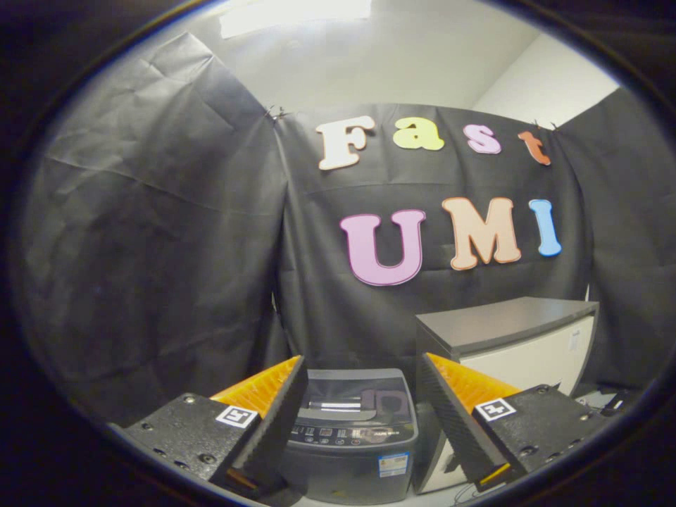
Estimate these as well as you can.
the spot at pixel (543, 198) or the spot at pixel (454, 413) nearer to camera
The spot at pixel (454, 413)
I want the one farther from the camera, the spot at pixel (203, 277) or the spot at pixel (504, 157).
The spot at pixel (504, 157)
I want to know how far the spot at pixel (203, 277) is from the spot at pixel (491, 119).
About 129.8 cm
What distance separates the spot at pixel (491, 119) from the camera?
About 70.4 cm
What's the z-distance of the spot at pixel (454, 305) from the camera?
About 61.9 cm
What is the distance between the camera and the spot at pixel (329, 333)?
About 68.5 cm
